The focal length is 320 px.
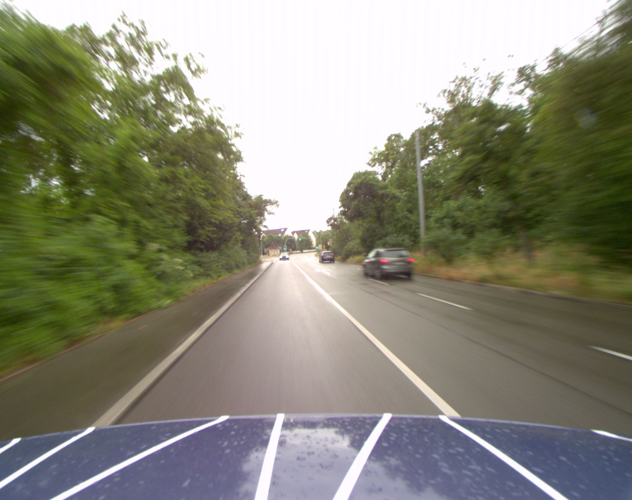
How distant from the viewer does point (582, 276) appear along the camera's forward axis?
975cm

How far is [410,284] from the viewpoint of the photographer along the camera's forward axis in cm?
1455

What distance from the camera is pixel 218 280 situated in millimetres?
17080

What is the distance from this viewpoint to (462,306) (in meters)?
9.01

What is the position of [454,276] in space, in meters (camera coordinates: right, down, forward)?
(6.02, 1.18, 14.78)

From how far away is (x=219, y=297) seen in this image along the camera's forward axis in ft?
36.6

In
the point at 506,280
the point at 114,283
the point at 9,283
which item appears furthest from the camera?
the point at 506,280

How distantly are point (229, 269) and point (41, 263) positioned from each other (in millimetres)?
17869

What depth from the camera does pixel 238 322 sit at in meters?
7.51

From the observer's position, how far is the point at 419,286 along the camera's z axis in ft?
44.4

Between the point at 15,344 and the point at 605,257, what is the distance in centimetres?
1241

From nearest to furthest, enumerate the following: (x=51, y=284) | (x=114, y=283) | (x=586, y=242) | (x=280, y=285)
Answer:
(x=51, y=284)
(x=114, y=283)
(x=586, y=242)
(x=280, y=285)

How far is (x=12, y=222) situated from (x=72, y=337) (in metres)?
2.42

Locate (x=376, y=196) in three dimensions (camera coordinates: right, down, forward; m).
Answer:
(4.93, -4.53, 27.74)

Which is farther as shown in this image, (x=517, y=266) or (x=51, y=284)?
(x=517, y=266)

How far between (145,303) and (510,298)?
1148 cm

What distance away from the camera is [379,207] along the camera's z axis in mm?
27931

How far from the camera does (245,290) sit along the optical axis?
517 inches

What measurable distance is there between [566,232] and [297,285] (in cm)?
965

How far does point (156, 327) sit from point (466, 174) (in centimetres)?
1320

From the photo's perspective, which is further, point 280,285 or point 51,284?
point 280,285

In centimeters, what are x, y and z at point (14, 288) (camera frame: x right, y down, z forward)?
(-447, 57, 419)
